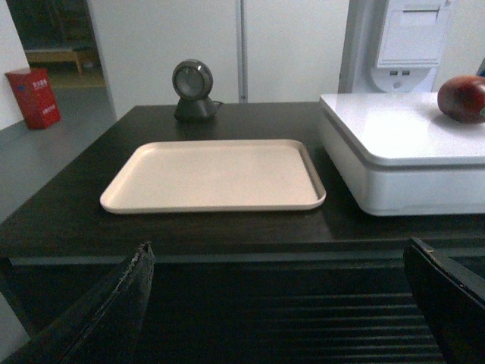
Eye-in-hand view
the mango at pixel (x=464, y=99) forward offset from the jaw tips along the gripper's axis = 31.2cm
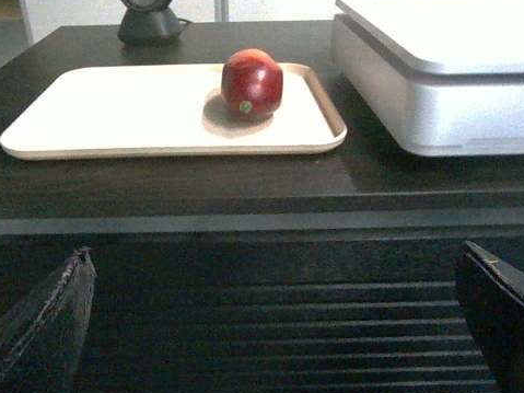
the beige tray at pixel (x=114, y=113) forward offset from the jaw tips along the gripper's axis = 35.0cm
